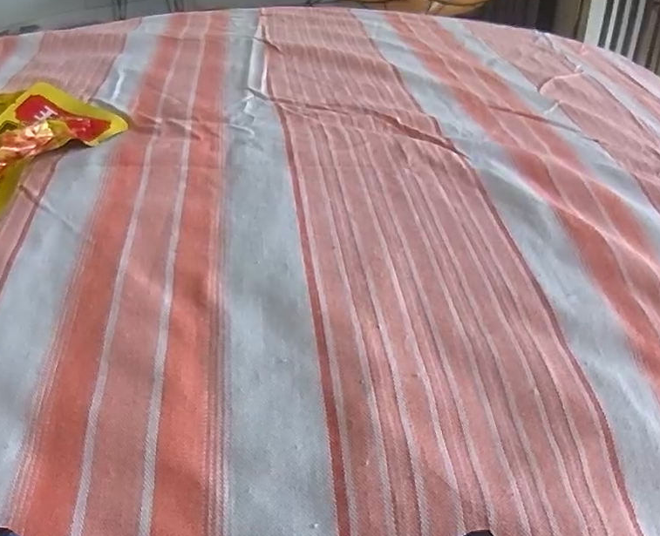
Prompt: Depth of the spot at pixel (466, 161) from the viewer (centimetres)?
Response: 25 cm

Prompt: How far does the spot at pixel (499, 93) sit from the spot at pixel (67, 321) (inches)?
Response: 11 in

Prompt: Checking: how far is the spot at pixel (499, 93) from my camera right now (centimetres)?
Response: 33 cm

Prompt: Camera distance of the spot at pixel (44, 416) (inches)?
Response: 5 in

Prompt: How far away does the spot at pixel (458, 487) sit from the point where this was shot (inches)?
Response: 5 in

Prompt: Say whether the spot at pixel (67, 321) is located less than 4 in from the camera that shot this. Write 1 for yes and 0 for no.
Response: 0

